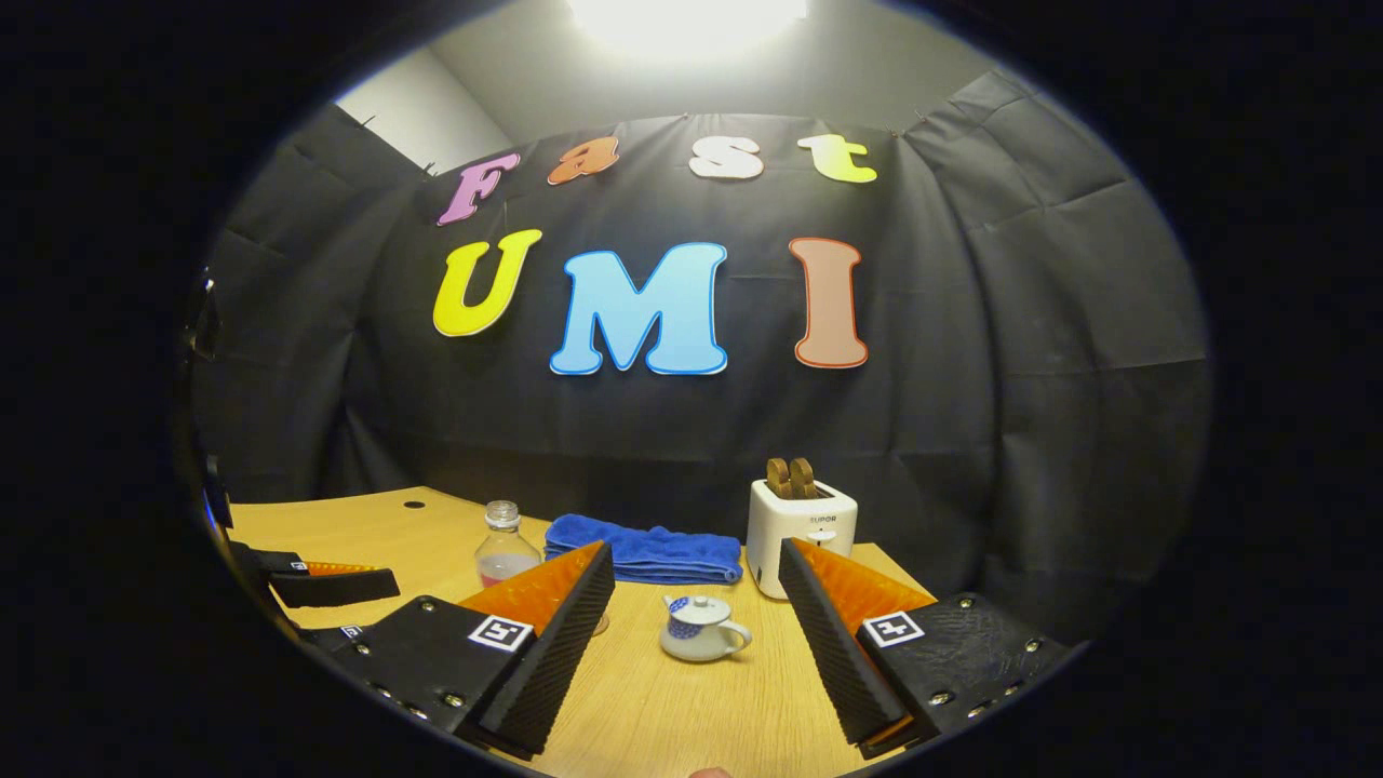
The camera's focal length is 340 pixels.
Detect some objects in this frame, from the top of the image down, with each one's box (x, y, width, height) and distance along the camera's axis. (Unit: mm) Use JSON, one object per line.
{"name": "colorful letter sign", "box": [797, 134, 80, 49], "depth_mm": 685}
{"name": "colorful letter sign", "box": [688, 136, 77, 43], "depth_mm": 716}
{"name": "colorful letter sign", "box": [548, 136, 71, 50], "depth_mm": 739}
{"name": "colorful letter sign", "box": [438, 152, 82, 74], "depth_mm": 717}
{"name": "colorful letter sign", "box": [433, 229, 109, 108], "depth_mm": 649}
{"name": "colorful letter sign", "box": [789, 238, 79, 130], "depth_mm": 629}
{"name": "colorful letter sign", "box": [550, 243, 177, 132], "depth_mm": 644}
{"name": "white toaster", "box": [746, 480, 112, 120], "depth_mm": 380}
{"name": "clear plastic bottle", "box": [474, 500, 68, 88], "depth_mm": 216}
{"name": "blue towel", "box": [545, 514, 197, 71], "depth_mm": 494}
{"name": "white and blue teapot", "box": [660, 595, 92, 66], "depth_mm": 259}

